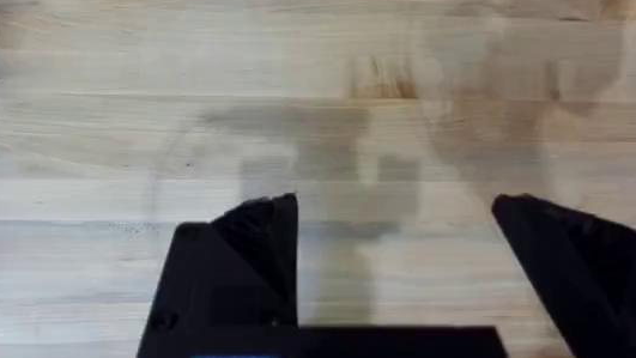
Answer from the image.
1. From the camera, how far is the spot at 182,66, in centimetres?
46.7 cm
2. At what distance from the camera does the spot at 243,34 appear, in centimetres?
47.0 cm
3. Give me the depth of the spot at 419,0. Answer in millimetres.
482 mm
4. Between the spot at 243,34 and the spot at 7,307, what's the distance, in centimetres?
40.0 cm
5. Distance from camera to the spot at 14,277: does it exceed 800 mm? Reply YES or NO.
NO
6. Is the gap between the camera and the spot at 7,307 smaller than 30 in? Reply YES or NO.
YES
